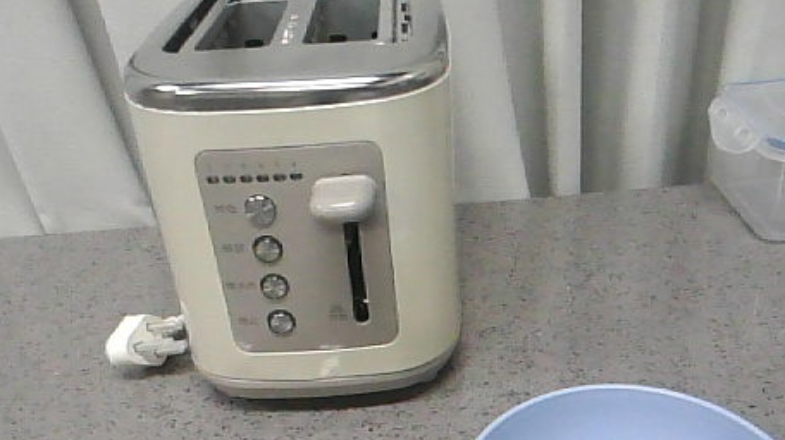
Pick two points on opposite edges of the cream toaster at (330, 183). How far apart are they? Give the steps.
Physical size ~ 13.9 cm
Opposite edges: (152, 197), (449, 174)
Size in pixels = sqrt((449 - 152)**2 + (197 - 174)**2) = 298 px
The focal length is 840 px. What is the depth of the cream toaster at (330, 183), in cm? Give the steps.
Depth = focal length * physical size / size in pixels = 840 * 13.9 / 298 = 39.2 cm
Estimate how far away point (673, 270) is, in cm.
56.6
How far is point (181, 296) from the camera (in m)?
0.43
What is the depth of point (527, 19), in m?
0.61
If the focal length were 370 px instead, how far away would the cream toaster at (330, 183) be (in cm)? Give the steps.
Depth = focal length * physical size / size in pixels = 370 * 13.9 / 298 = 17.3 cm
